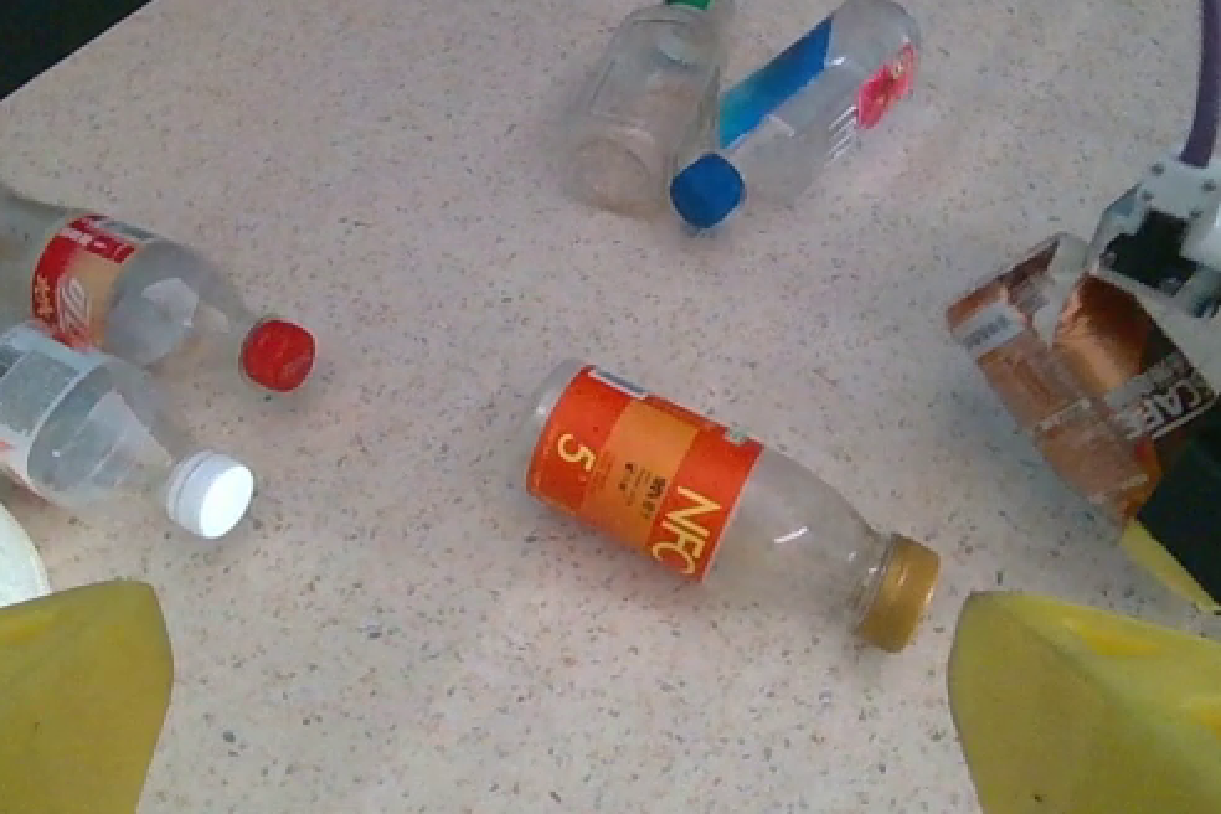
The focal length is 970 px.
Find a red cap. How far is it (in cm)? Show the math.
Location: (279, 348)
Edge pixels: (244, 343), (310, 365)
Size in pixels = sqrt((310 - 244)^2 + (365 - 343)^2) = 70 px
Actual size: about 2.9 cm
Depth = focal length * actual size / size in pixels = 970 * 2.9 / 70 = 40.2 cm
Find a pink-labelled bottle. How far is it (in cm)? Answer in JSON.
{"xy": [112, 286], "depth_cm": 42.3}
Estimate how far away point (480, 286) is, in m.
0.48
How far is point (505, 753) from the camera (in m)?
0.35
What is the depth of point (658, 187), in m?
0.48
